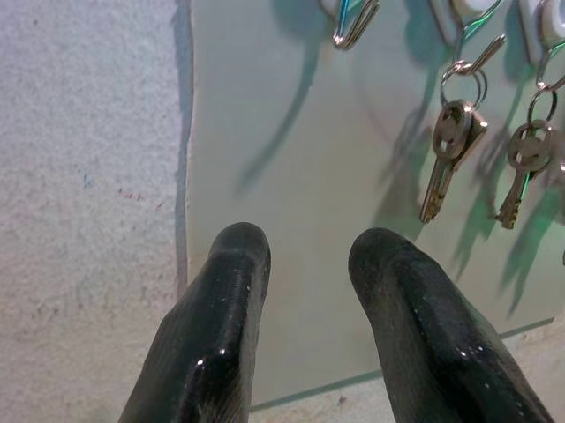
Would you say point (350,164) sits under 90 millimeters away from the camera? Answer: No
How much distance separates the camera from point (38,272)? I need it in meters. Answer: I'd say 0.119 meters.
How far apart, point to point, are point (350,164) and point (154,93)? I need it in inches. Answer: About 3.3 inches.
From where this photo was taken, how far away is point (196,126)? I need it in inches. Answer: It's about 5.0 inches away.
